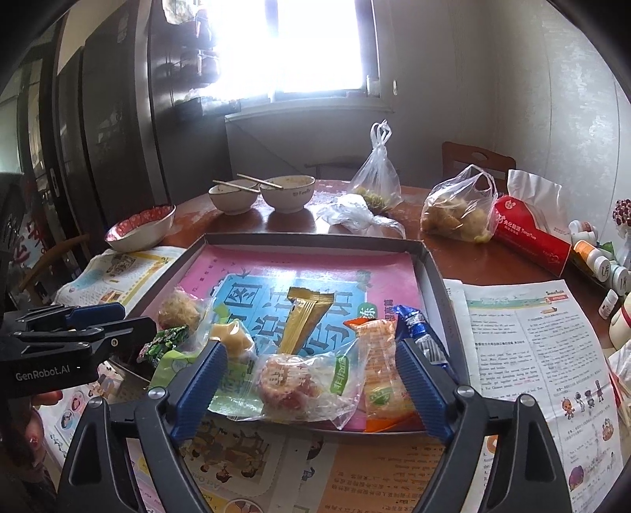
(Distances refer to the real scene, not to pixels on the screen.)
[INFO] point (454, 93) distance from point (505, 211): 1010 mm.
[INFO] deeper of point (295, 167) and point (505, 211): Point (295, 167).
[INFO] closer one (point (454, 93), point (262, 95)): Point (454, 93).
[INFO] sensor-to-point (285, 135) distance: 1118 mm.
